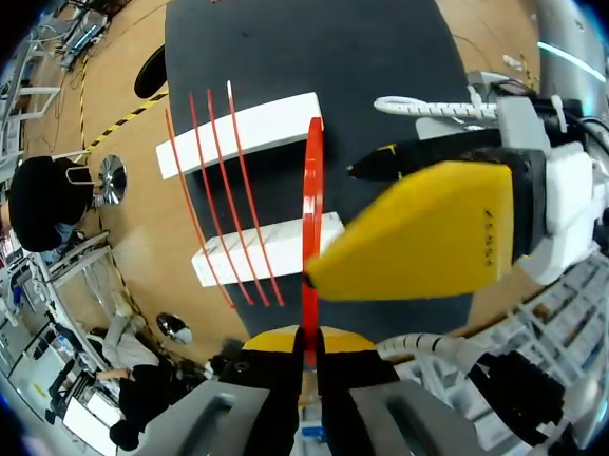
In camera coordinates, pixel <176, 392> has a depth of 100.7 cm.
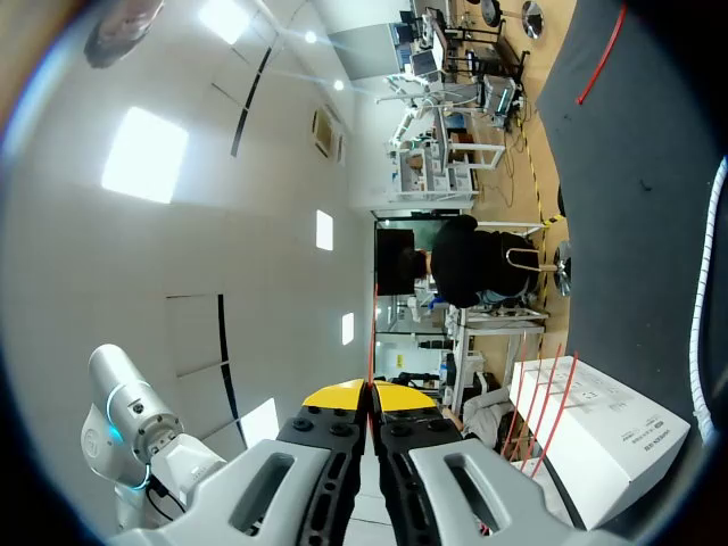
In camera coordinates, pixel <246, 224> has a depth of 204.4 cm.
